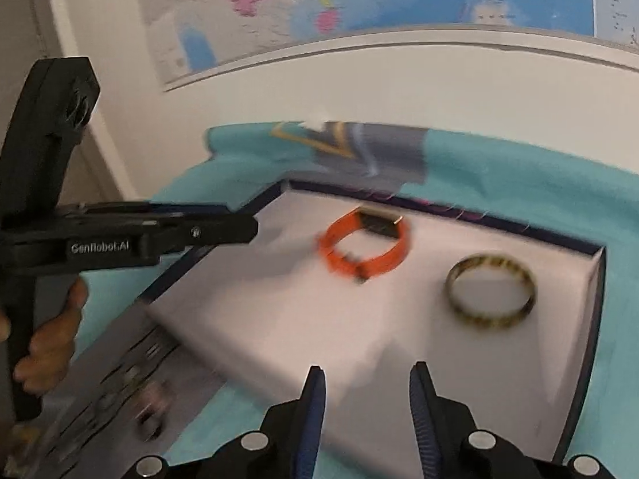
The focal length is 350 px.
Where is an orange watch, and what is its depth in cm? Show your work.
Pixel: (387, 225)
Opposite edges: (327, 264), (406, 221)
Size in pixels = sqrt((406 - 327)^2 + (264 - 221)^2) = 90 px
Physical size ≈ 6.8 cm
Distance from the camera = focal length * physical size / size in pixels = 350 * 6.8 / 90 = 26.4 cm
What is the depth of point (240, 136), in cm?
50.4
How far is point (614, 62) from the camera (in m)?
0.18
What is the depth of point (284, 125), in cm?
44.5
